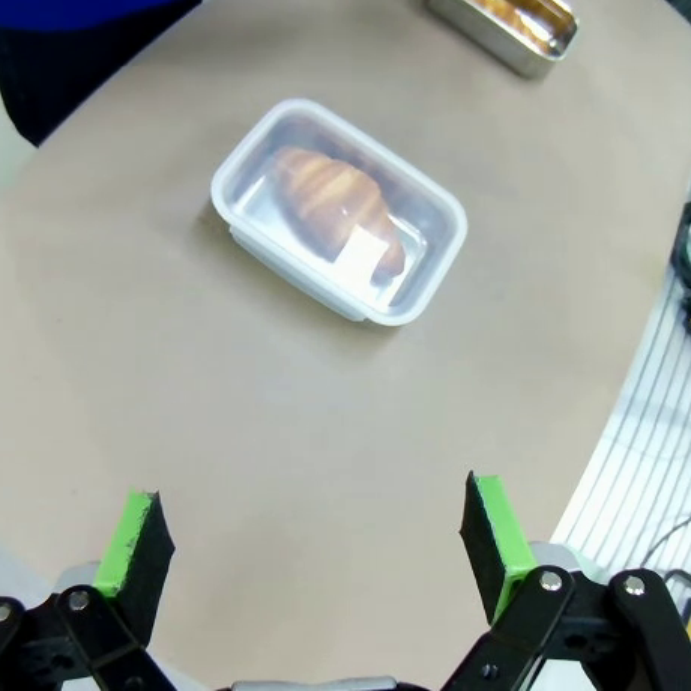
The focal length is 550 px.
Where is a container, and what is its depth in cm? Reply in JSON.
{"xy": [338, 214], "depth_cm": 43.7}
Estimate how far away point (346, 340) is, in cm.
45.9
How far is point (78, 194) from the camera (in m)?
0.44
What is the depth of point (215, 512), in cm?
41.3
